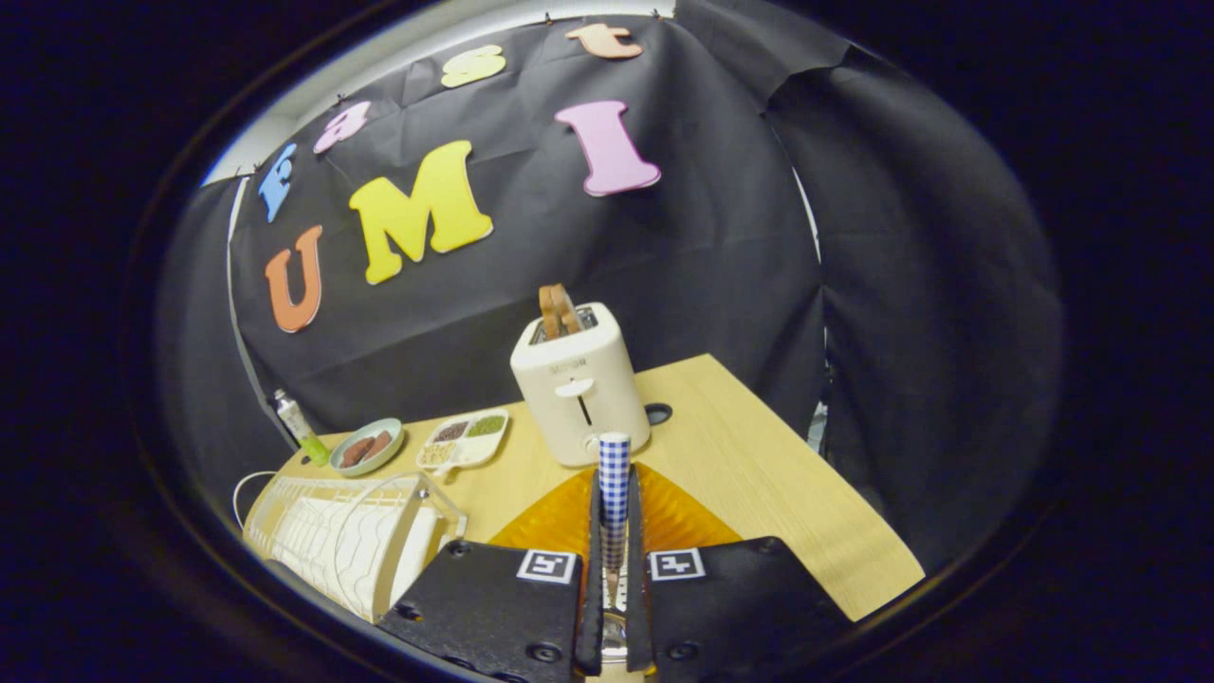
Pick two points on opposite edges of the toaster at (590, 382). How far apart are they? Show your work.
True size ~ 12.0 cm
Opposite edges: (526, 402), (633, 370)
Size in the image = sqrt((633 - 526)**2 + (402 - 370)**2) = 112 px
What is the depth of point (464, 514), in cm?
27.4
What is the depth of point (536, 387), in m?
0.303
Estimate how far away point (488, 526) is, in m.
0.263
